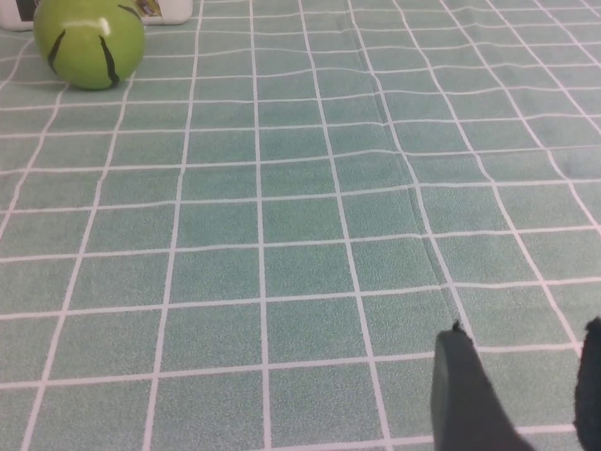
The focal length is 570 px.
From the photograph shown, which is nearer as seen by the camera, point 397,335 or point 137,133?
point 397,335

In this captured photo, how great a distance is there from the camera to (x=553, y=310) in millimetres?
281

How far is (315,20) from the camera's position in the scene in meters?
0.54

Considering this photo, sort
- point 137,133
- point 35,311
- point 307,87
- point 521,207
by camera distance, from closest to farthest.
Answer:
1. point 35,311
2. point 521,207
3. point 137,133
4. point 307,87

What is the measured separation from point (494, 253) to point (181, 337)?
172 mm

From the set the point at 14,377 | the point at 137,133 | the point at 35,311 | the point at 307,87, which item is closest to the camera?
the point at 14,377

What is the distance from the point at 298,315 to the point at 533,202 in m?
0.17

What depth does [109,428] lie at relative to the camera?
0.772 ft

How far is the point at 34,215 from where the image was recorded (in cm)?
33.3

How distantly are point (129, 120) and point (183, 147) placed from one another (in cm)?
5.4

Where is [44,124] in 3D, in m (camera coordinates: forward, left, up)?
(0.404, 0.180, 0.071)

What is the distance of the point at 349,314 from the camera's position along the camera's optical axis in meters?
0.28

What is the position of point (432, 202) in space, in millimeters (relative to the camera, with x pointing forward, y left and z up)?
(343, -80, 14)

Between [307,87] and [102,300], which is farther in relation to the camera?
[307,87]

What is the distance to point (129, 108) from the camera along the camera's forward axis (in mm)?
421

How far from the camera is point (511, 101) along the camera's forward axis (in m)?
0.43

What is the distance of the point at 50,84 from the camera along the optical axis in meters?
0.45

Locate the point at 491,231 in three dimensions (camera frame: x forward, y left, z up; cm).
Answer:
(32.3, -10.9, -0.3)

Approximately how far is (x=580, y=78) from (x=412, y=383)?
1.084 feet

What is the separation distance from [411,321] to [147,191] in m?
0.18

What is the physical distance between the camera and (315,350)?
263 mm

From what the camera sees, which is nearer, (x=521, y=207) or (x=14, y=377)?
(x=14, y=377)
